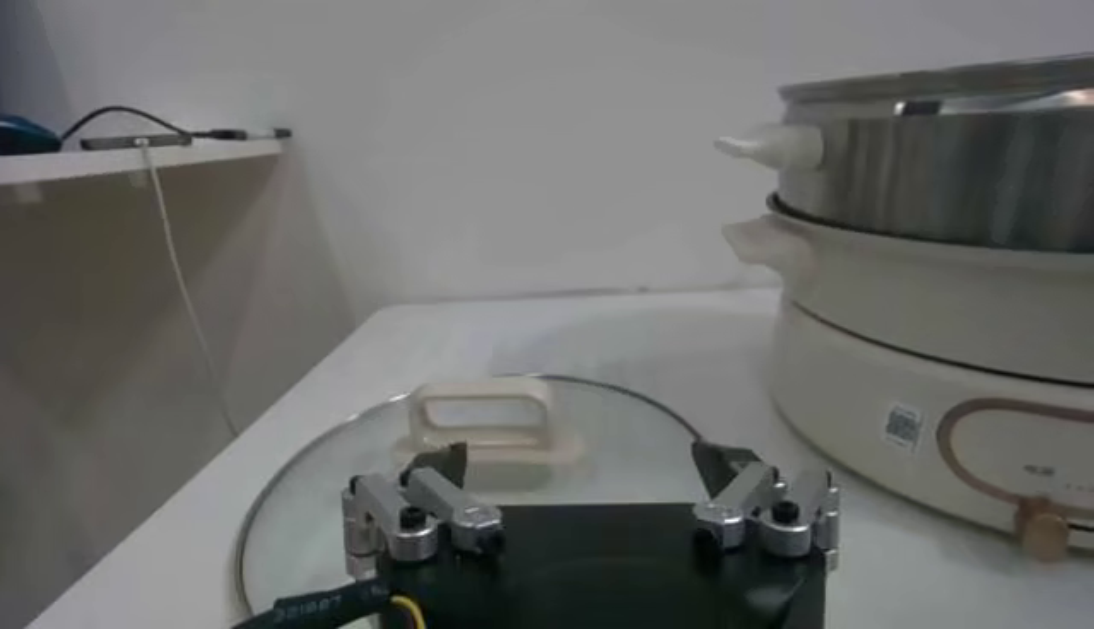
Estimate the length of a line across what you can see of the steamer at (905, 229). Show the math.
Actual size ≈ 21.3 cm
Edge pixels: (905, 72), (905, 496)
Size in pixels = 496 - 72 = 424 px
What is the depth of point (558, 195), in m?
0.660
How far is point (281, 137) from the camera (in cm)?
65.4
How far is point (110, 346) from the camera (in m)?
0.782
